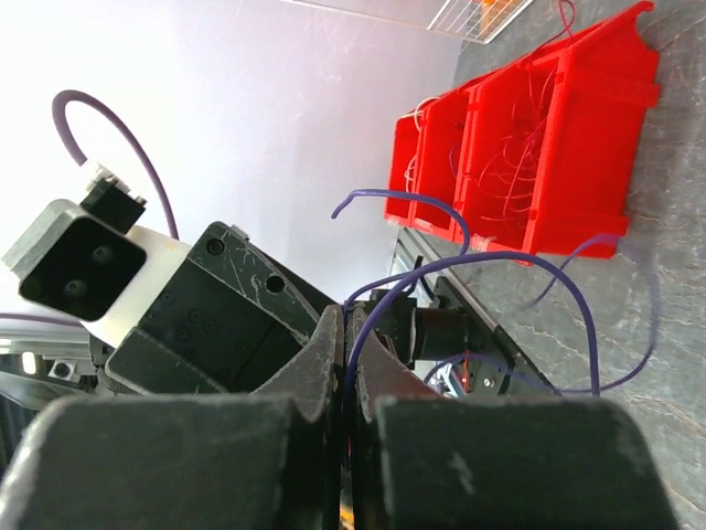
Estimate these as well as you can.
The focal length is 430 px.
- Work out how far the spot at pixel (221, 445) is from the camera's viewpoint.
- 32 millimeters.
- Find the depth of the red bin at (574, 144).
- 285 millimeters.
